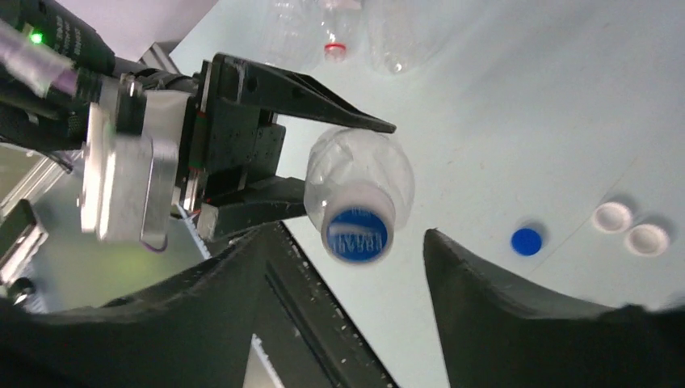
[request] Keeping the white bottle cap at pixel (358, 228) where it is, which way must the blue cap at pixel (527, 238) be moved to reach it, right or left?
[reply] Left.
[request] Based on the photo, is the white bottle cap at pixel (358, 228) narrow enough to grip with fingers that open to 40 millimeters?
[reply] Yes.
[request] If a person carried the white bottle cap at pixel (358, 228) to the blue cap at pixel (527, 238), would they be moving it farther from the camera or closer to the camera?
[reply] Farther.
